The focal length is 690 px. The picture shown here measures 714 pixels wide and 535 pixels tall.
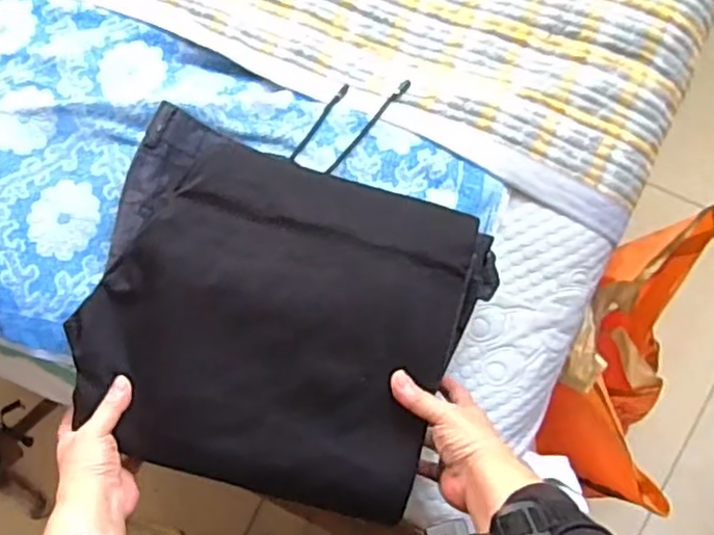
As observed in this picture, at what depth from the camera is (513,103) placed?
0.769 metres

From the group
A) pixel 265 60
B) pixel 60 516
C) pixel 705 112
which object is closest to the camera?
pixel 60 516

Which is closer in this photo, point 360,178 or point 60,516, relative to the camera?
point 60,516

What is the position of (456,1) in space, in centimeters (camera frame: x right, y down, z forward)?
(10.2, -28.5, 79.1)

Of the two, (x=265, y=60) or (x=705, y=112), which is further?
(x=705, y=112)

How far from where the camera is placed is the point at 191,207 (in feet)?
2.025

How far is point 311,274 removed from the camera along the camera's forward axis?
61.6cm

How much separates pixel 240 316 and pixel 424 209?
0.192m

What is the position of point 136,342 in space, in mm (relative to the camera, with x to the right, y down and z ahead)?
(-203, 69, 602)

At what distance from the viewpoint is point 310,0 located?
0.789 meters

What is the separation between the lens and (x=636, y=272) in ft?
2.821

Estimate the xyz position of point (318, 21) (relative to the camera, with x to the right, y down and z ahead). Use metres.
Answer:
(-0.048, -0.270, 0.785)

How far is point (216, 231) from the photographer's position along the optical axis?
0.611 m

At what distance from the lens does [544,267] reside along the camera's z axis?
0.759 meters

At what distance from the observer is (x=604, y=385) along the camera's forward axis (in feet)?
2.719

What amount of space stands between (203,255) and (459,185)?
0.282 metres

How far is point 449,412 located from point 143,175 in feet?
1.181

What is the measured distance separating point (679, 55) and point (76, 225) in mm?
649

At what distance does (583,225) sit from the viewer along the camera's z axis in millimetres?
776

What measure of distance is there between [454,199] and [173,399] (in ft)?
1.140

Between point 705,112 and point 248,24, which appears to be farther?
point 705,112

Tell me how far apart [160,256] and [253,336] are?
0.365ft

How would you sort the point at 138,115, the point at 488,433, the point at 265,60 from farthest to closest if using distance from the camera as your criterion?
1. the point at 265,60
2. the point at 138,115
3. the point at 488,433
